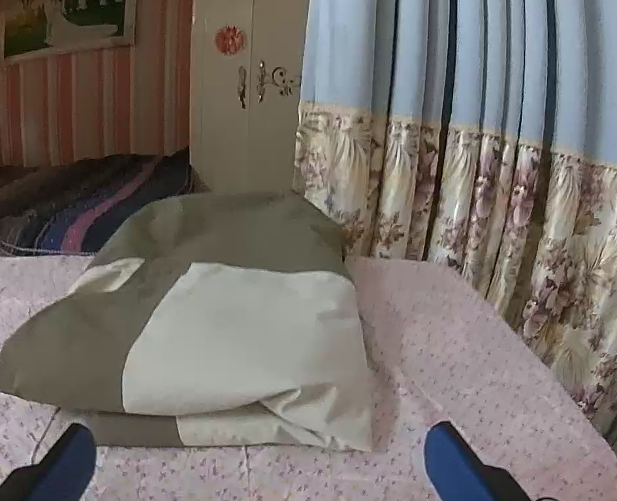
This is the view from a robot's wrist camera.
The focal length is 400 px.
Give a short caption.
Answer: Folded fabric near floral curtains
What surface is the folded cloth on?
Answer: A pink patterned sheet
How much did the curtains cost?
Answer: The photo doesn't show what the curtains cost, so I can't tell.
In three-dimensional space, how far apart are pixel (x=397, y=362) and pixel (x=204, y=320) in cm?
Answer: 19.8 centimeters.
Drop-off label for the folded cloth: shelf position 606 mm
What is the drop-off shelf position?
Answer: The shelf position is 606 mm.
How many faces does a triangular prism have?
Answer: Five faces
